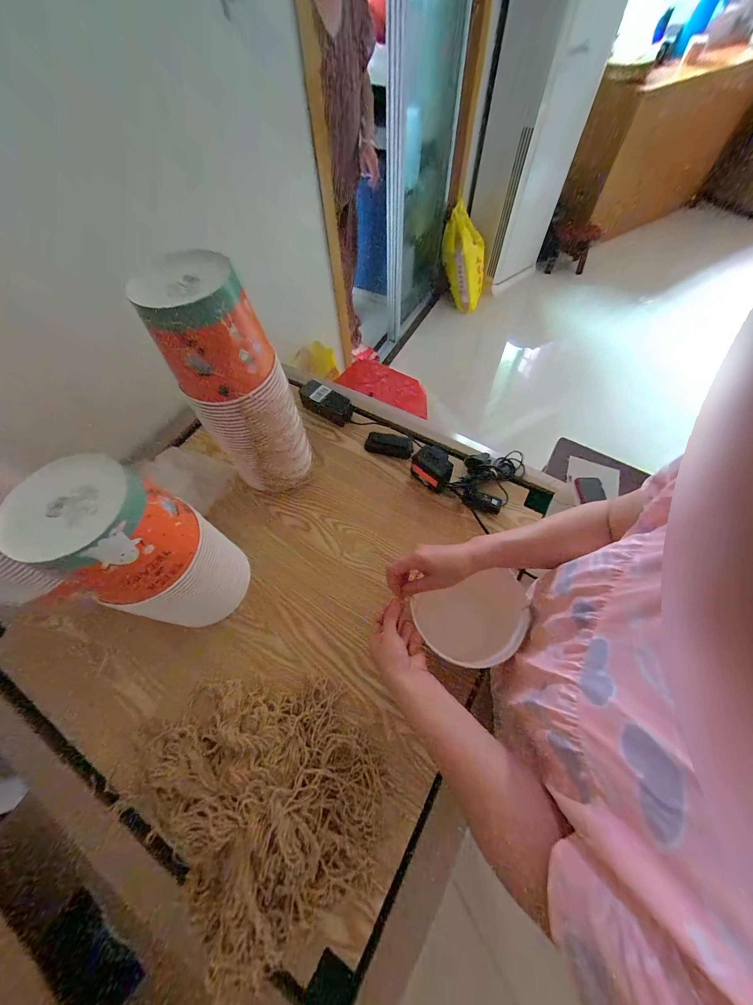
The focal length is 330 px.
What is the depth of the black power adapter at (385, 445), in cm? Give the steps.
Edge pixels: (365, 440), (413, 451)
Physical size ~ 11.2 cm
Size in pixels = sqrt((413 - 365)**2 + (451 - 440)**2) = 49 px
Distance from the camera = focal length * physical size / size in pixels = 330 * 11.2 / 49 = 75.4 cm
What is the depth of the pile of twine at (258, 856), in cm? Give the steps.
Edge pixels: (203, 689), (299, 938)
Physical size ~ 37.1 cm
Size in pixels = sqrt((299 - 203)**2 + (938 - 689)**2) = 267 px
Distance from the camera = focal length * physical size / size in pixels = 330 * 37.1 / 267 = 45.9 cm
